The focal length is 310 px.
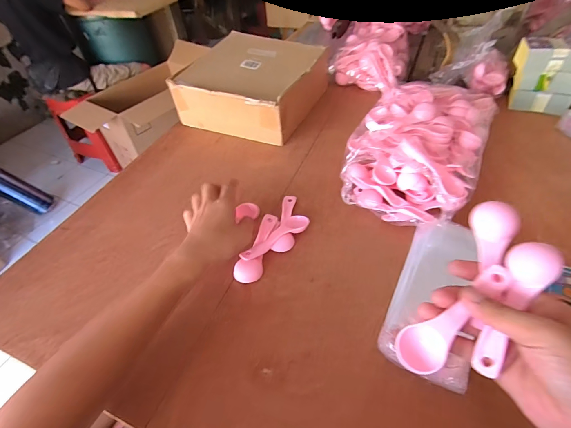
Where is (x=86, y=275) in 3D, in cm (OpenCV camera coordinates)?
(-28.8, 8.9, 44.9)

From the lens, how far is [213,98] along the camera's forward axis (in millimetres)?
615

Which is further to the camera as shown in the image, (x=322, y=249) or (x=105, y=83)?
(x=105, y=83)

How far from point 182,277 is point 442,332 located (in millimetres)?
256

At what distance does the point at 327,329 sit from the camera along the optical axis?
1.200 feet

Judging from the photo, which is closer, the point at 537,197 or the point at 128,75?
the point at 537,197

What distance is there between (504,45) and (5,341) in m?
1.30

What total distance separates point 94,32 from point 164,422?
109.82 inches

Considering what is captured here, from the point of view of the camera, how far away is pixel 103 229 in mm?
519

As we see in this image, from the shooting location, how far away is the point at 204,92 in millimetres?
616

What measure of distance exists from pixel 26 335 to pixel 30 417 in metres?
0.20

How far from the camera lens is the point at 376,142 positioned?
507mm

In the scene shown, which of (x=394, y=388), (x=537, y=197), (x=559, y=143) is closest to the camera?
(x=394, y=388)

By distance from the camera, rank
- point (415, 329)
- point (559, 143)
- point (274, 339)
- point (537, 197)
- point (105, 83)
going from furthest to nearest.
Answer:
1. point (105, 83)
2. point (559, 143)
3. point (537, 197)
4. point (274, 339)
5. point (415, 329)

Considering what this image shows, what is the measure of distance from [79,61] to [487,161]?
8.836ft

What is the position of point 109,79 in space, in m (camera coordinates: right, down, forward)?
(-1.285, -0.978, 2.264)

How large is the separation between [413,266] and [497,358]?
0.513 ft

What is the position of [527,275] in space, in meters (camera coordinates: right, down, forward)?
(0.196, 0.050, 0.252)

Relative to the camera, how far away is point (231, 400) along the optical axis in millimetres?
324

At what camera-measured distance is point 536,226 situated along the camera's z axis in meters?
0.45

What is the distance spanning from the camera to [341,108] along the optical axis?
0.72 meters

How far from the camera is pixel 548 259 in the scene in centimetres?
24.5
